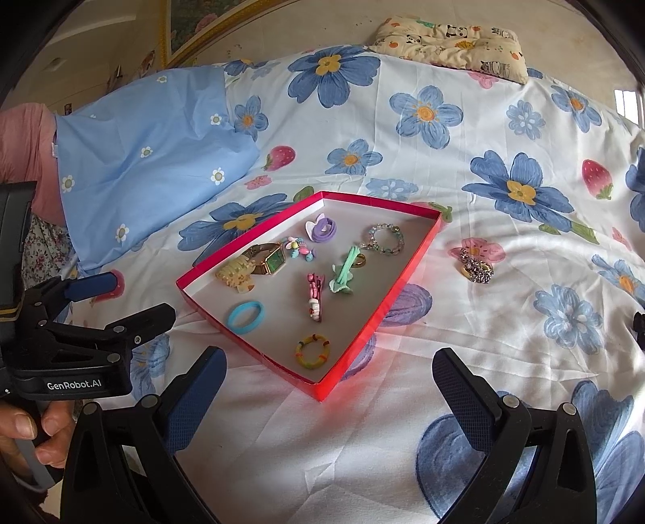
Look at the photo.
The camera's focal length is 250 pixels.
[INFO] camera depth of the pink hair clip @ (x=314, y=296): 225 mm
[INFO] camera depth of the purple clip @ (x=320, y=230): 337 mm
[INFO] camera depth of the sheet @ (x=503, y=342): 166 mm
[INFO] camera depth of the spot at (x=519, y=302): 205 mm
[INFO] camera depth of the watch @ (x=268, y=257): 274 mm
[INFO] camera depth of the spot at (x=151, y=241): 446 mm
